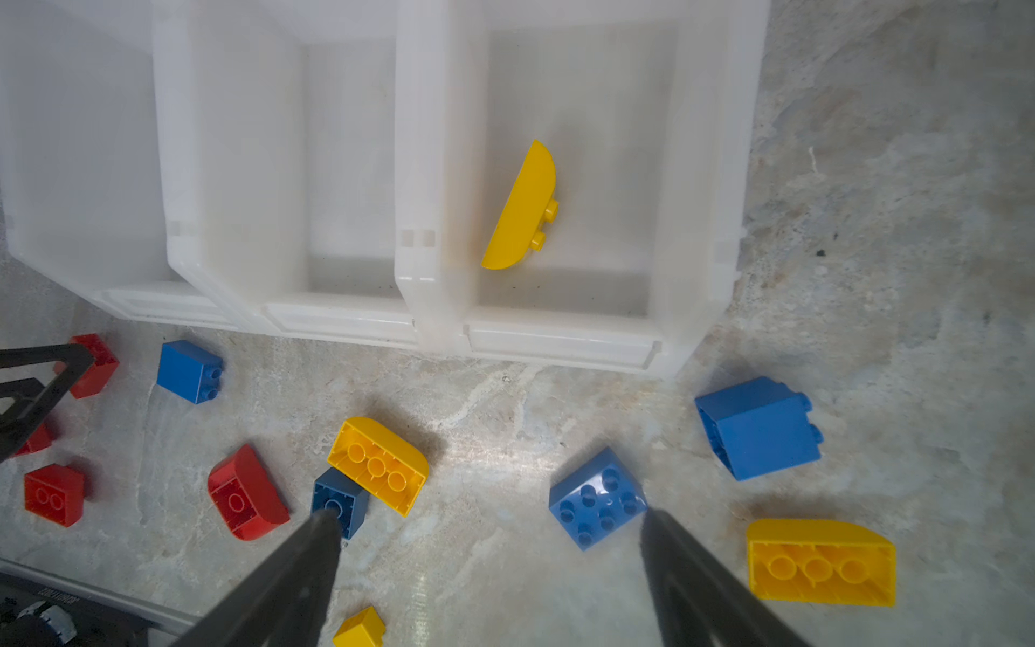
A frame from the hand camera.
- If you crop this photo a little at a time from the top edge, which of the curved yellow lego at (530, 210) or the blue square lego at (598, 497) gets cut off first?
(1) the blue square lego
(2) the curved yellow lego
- (2) the curved yellow lego
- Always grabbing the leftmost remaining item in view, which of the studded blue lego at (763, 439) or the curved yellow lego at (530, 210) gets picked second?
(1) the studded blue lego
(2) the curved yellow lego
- (1) the studded blue lego
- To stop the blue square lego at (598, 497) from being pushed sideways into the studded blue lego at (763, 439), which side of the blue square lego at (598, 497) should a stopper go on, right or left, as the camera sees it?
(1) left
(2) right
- (2) right
